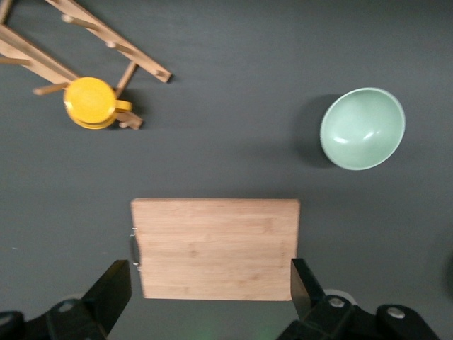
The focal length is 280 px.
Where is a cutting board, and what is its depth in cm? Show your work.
Pixel: (207, 249)
Opposite edges: (139, 250), (296, 250)
Span in pixels = 296 − 139 = 157 px
Physical span ≈ 32.8 cm
Depth = focal length × physical span ÷ span in pixels = 280 × 32.8 ÷ 157 = 58.5 cm
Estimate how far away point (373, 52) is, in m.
0.46
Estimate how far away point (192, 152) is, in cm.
52.2
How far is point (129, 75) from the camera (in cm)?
47.7
